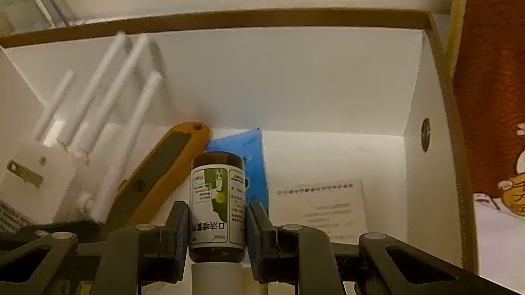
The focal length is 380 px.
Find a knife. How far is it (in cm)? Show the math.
Position in the image: (167, 170)
Edges: (136, 168), (169, 195)
Apparent size = sqrt((169 - 136)^2 + (195 - 168)^2) = 43 px
True size: about 3.3 cm
Distance = focal length * true size / apparent size = 380 * 3.3 / 43 = 29.2 cm
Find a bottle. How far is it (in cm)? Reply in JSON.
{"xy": [218, 211], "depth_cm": 13.0}
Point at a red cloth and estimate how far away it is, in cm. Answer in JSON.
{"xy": [522, 13], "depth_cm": 12.3}
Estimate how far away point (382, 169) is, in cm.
25.7
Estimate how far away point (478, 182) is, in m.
0.204
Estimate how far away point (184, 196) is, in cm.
28.4
